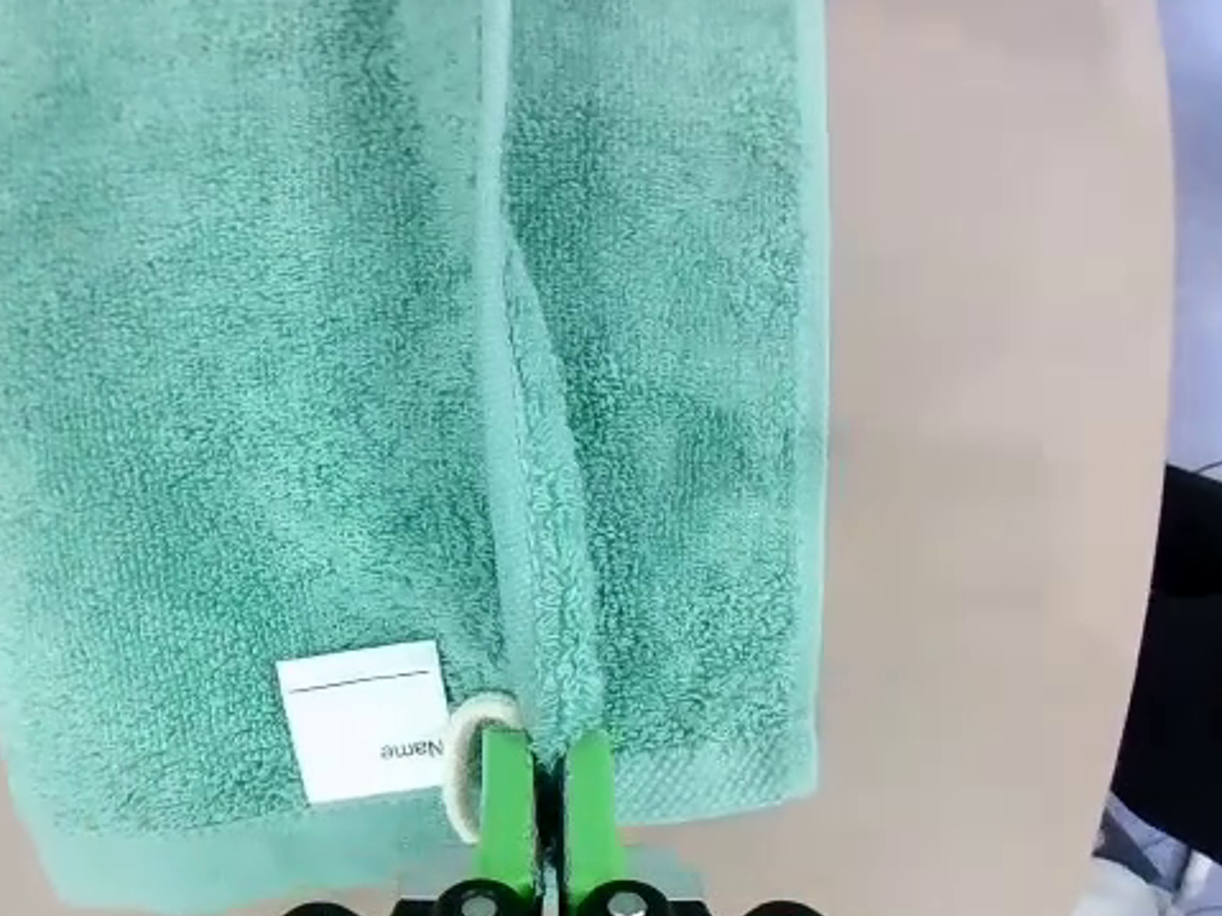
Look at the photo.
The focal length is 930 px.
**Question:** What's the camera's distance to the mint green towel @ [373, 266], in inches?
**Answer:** about 6.9 inches

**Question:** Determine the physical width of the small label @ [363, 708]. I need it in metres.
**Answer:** about 0.034 metres

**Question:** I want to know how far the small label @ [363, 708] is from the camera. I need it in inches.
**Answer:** about 7.7 inches

